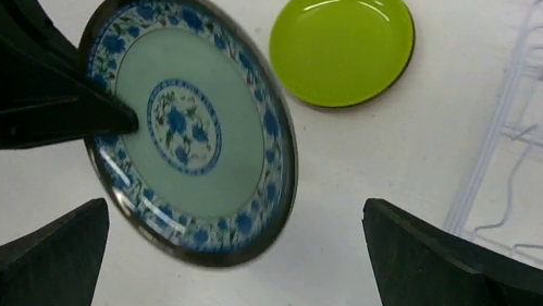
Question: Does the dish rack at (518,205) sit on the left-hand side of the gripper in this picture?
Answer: No.

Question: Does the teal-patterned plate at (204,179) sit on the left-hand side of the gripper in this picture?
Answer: Yes.

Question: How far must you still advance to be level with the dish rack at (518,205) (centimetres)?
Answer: 12.7 centimetres along the approach axis.

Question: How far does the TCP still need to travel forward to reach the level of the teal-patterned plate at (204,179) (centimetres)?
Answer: Around 7.5 centimetres forward.

